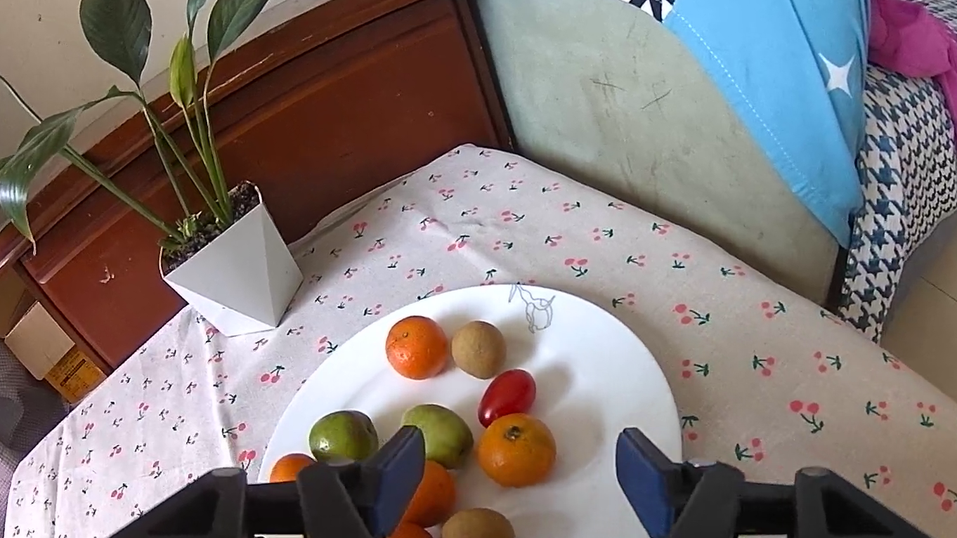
What's the orange at <515, 452>'s width? Roughly is fine.
Around 3 cm.

Which has the larger distance to the camera, the white plate or the white angular plant pot?
The white angular plant pot.

Depth estimate for the leafy plant, please. Roughly is fine.
Around 25 cm.

